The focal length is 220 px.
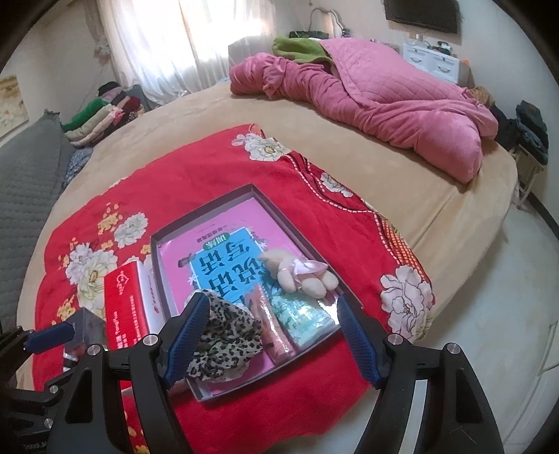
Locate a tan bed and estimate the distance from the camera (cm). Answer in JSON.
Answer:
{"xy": [349, 168], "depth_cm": 44.6}

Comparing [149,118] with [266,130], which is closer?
[266,130]

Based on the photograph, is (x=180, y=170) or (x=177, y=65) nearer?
(x=180, y=170)

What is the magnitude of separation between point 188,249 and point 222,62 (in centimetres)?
279.4

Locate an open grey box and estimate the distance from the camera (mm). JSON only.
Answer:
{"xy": [245, 190], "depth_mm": 407}

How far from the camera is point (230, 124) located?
711mm

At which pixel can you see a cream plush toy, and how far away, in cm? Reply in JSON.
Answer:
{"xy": [300, 276], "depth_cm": 23.8}

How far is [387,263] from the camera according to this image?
0.283 metres

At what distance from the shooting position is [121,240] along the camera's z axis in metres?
0.413

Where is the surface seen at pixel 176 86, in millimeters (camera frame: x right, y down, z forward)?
(-1162, -1799, 1876)

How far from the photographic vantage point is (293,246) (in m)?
0.334

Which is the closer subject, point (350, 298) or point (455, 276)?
point (350, 298)

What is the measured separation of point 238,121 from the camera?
0.718 metres

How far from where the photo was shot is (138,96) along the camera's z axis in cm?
168.8

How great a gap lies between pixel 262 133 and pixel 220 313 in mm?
562

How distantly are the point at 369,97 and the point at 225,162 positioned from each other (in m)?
0.464

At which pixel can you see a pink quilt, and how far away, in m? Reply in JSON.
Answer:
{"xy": [384, 105], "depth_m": 0.448}

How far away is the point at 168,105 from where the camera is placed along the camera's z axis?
124.0 cm

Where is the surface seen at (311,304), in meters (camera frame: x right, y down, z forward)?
(0.042, 0.076, 0.241)

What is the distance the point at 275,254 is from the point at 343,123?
1.816ft

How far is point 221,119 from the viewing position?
76.7 centimetres

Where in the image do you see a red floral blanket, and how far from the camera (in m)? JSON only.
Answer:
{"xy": [210, 182], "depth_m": 0.471}
